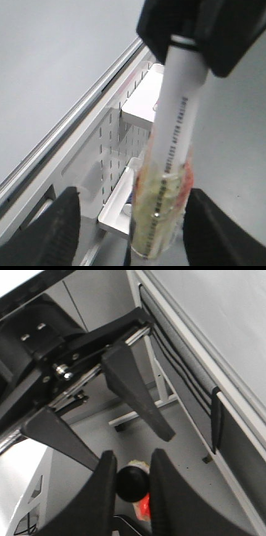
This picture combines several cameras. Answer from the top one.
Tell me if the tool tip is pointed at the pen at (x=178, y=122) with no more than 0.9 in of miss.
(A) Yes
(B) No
(B) No
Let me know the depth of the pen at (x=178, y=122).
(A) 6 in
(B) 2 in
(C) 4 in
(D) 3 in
(C) 4 in
